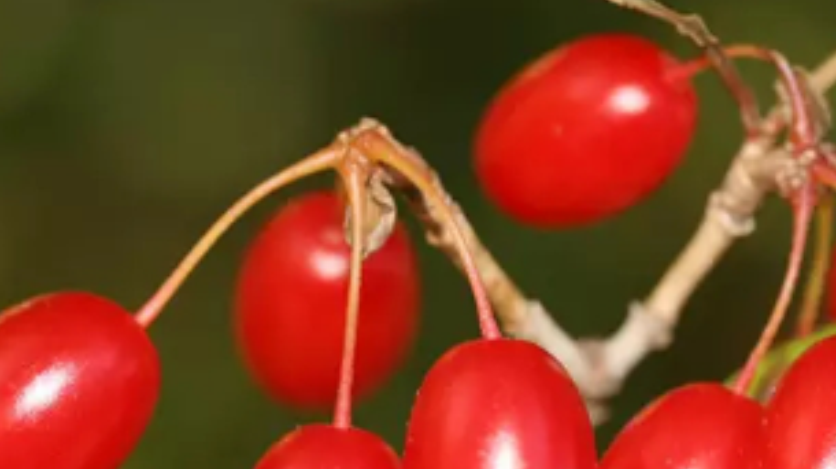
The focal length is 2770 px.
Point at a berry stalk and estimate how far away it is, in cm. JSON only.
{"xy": [788, 283], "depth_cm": 13.9}
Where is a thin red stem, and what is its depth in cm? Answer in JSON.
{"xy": [352, 292], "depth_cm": 13.3}
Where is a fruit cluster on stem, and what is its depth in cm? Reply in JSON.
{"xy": [492, 401], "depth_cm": 13.2}
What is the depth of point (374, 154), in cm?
13.6
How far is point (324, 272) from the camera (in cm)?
15.8
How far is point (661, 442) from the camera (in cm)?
13.7
